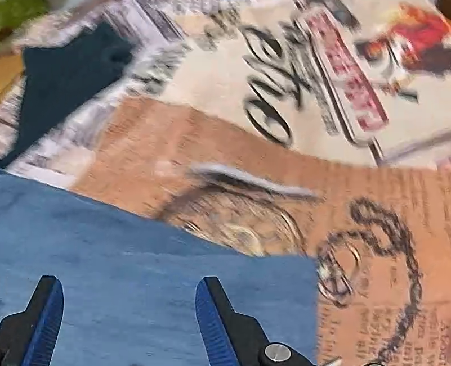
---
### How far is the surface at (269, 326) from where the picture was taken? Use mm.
The surface at (269, 326) has a depth from the camera of 196 millimeters.

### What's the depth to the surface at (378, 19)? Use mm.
The distance between the lens and the surface at (378, 19) is 453 millimeters.

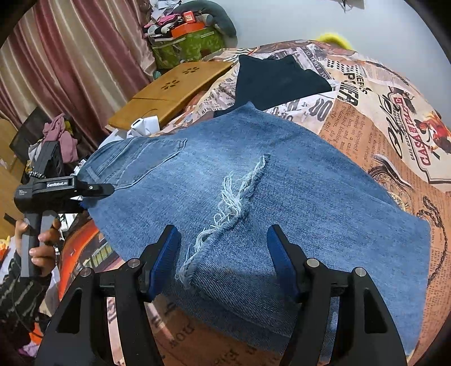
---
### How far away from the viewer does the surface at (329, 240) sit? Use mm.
The estimated depth of the surface at (329, 240) from the camera is 111 millimeters.

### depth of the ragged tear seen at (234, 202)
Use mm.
From the viewpoint of this photo, the ragged tear seen at (234, 202) is 132 millimeters away.

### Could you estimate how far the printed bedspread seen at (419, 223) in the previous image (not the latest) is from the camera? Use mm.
The estimated depth of the printed bedspread seen at (419, 223) in the previous image (not the latest) from the camera is 263 millimeters.

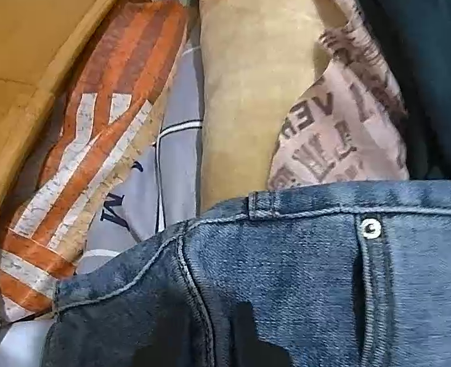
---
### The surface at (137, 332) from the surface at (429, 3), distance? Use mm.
A string stretched from the surface at (137, 332) to the surface at (429, 3) would measure 228 millimeters.

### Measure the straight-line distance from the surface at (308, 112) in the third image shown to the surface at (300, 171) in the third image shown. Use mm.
The straight-line distance between the surface at (308, 112) in the third image shown and the surface at (300, 171) in the third image shown is 28 millimeters.

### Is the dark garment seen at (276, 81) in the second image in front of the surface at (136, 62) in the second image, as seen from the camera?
yes

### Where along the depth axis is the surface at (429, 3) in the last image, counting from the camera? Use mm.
From the look of it, the surface at (429, 3) in the last image is 184 millimeters from the camera.

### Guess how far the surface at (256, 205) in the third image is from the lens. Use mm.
The surface at (256, 205) in the third image sits 130 millimeters from the camera.

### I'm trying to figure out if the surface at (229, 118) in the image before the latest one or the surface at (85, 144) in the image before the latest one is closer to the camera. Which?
Between the surface at (229, 118) in the image before the latest one and the surface at (85, 144) in the image before the latest one, the one that comes first in depth is the surface at (229, 118) in the image before the latest one.

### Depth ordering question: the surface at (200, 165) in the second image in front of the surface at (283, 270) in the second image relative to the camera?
no

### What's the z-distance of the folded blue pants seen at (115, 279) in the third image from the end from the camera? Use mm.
From the look of it, the folded blue pants seen at (115, 279) in the third image from the end is 217 millimeters from the camera.

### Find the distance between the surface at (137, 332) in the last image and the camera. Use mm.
The distance between the lens and the surface at (137, 332) in the last image is 116 millimeters.

